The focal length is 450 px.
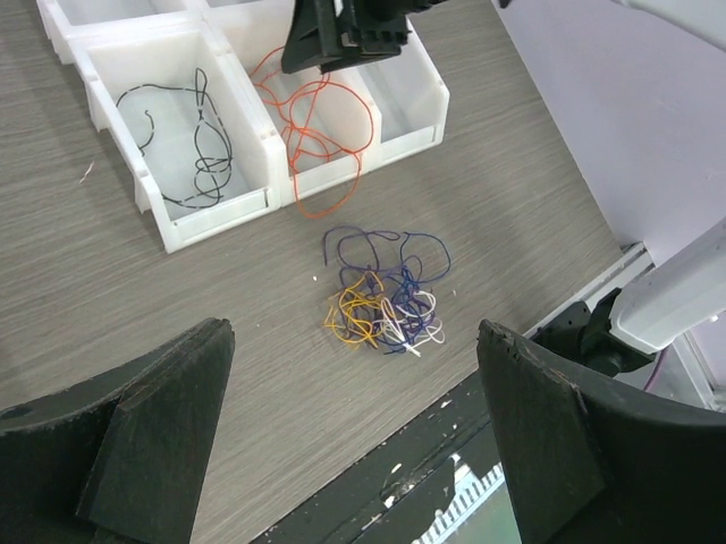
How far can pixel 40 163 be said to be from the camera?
39.7cm

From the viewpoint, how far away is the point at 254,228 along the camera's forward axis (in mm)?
471

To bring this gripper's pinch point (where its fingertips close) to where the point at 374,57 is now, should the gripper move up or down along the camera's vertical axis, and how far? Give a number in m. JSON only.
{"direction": "up", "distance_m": 0.211}

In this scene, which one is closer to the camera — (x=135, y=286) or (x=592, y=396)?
(x=592, y=396)

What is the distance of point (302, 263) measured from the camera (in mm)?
486

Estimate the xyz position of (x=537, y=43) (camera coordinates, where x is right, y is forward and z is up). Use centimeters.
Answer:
(29.6, 75.6, 39.6)

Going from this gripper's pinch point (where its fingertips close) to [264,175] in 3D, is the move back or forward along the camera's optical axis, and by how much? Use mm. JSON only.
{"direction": "forward", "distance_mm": 283}

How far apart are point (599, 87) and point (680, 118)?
0.422 feet

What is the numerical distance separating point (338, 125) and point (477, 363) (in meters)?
0.333

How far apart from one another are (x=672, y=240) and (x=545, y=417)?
0.791 metres

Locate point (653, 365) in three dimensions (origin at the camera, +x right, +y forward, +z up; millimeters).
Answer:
(463, 704, -146)

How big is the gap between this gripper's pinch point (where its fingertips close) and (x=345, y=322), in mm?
332

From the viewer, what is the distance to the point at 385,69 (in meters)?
0.584

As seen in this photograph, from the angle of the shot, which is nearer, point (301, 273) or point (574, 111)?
point (301, 273)

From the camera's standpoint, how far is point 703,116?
2.033ft

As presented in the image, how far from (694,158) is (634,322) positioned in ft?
1.189

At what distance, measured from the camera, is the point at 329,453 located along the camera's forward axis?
1.477 ft

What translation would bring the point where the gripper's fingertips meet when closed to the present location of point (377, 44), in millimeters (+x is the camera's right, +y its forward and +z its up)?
(14, 219, 210)

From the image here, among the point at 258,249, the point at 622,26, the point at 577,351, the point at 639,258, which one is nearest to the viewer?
the point at 258,249

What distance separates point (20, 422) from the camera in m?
0.065

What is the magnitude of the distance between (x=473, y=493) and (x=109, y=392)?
20.20 inches

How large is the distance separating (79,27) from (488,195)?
499 mm

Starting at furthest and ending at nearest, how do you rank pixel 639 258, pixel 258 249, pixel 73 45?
pixel 639 258, pixel 258 249, pixel 73 45

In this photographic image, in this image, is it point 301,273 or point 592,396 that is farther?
point 301,273

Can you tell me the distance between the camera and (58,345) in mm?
372

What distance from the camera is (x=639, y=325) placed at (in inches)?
17.82

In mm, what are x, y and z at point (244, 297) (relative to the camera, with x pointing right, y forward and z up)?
(-121, 449, -23)
